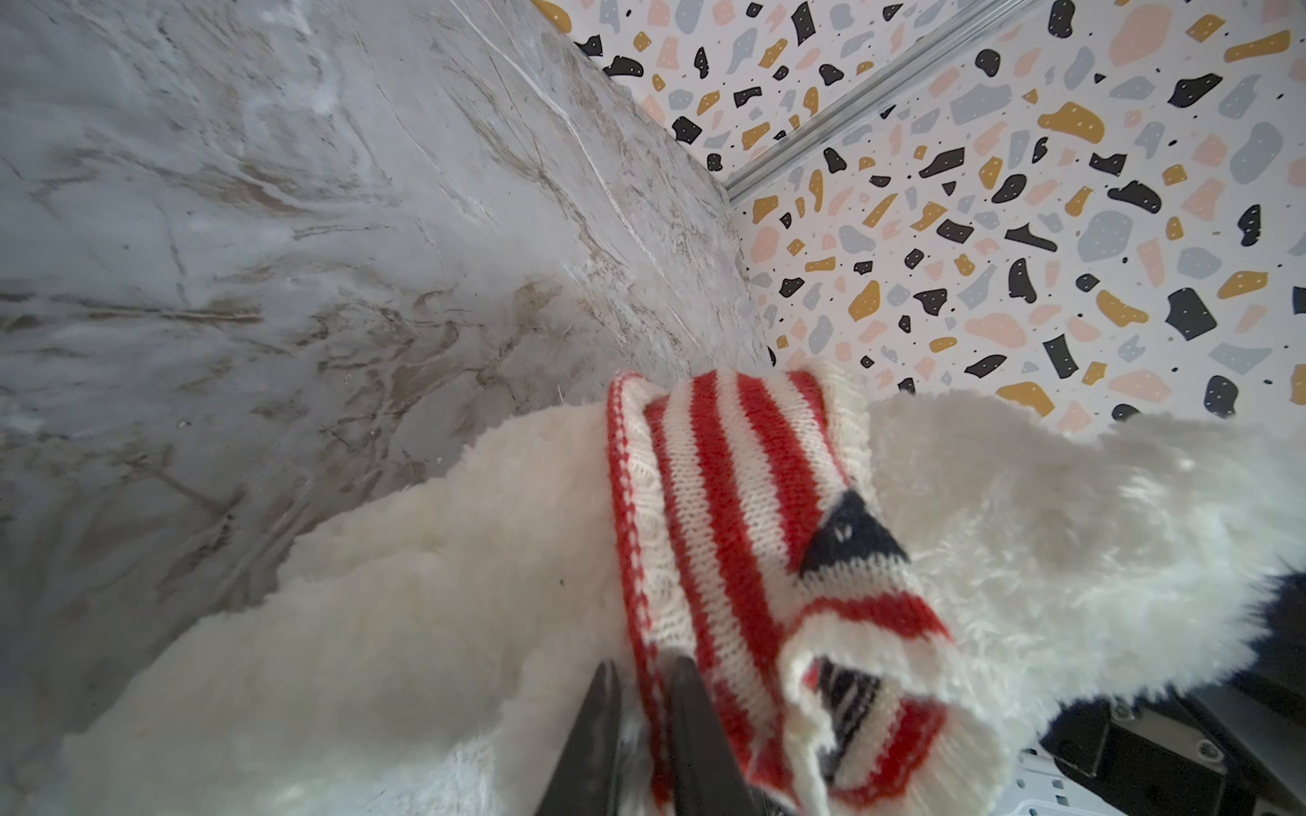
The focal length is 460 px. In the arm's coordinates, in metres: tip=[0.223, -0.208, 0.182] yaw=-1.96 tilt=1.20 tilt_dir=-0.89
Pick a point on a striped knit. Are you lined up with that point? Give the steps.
Striped knit: pixel (768, 585)
Spot straight below the gripper: (640, 694)
Gap right in the image ~ 0.014 m
Gap up in the image ~ 0.019 m
Image right, in the arm's axes = (cos(yaw), sin(yaw)) = (cos(-1.96), sin(-1.96)) = (-0.379, -0.925)
Image up, in the arm's axes = (-sin(yaw), cos(yaw)) = (0.925, -0.379)
Move = gap right * image right + gap up * image up = 0.014 * (-0.379, -0.925) + 0.019 * (0.925, -0.379) = (0.012, -0.020) m
Target = tip + move = (0.223, -0.208) + (0.012, -0.020) = (0.235, -0.228) m
Length of the move = sqrt(0.012**2 + (-0.020)**2) = 0.023 m
Lined up (within 0.02 m)? 0.023 >= 0.02, so no
